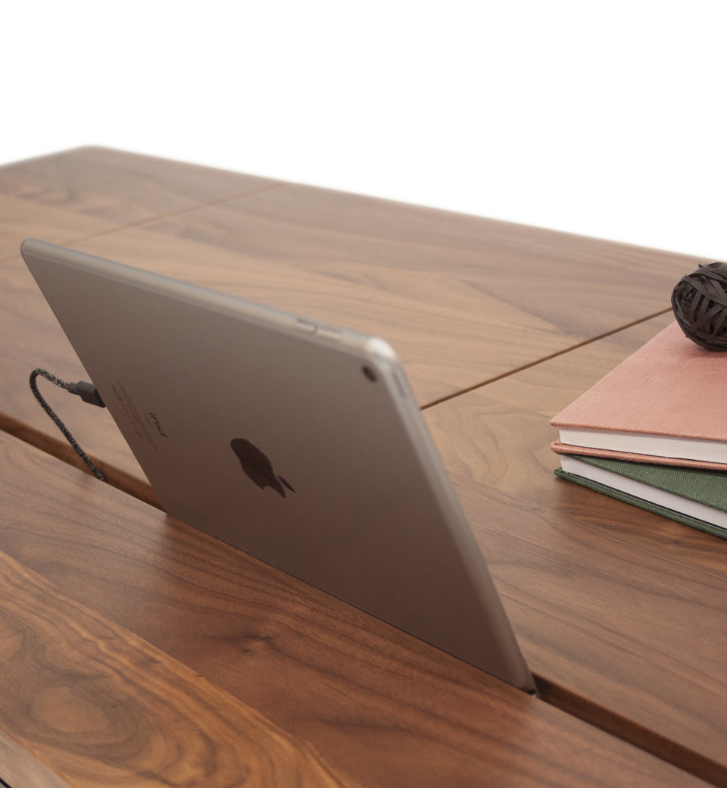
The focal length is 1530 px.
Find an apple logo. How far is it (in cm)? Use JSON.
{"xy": [258, 467], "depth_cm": 64.9}
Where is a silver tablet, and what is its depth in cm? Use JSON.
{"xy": [285, 448], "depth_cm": 62.1}
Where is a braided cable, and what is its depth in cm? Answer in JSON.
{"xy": [57, 419], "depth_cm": 82.3}
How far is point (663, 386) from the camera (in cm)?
76.0
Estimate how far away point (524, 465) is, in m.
0.781
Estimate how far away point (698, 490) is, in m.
0.706
